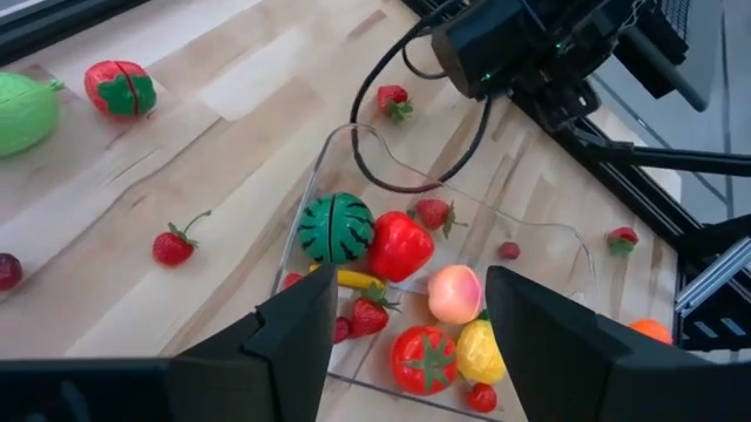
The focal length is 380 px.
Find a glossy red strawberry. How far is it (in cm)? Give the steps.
Pixel: (369, 320)
Edge pixels: (351, 331), (384, 298)
Size in the image = √((384 - 351)² + (331 - 298)²) = 47 px
Physical size ≈ 4.0 cm
Distance from the camera = focal length · physical size / size in the image = 380 · 4.0 / 47 = 32.3 cm
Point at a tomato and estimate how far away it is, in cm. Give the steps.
Pixel: (424, 351)
Edge pixels: (424, 326), (424, 394)
Size in the image = 394 - 326 = 68 px
Physical size ≈ 5.0 cm
Distance from the camera = focal length · physical size / size in the image = 380 · 5.0 / 68 = 27.9 cm
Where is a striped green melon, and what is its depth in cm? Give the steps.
Pixel: (335, 229)
Edge pixels: (297, 227), (372, 227)
Size in the image = 372 - 297 = 75 px
Physical size ≈ 5.8 cm
Distance from the camera = focal length · physical size / size in the image = 380 · 5.8 / 75 = 29.4 cm
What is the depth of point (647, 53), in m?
0.68
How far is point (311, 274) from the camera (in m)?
0.10
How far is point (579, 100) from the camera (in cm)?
37.5
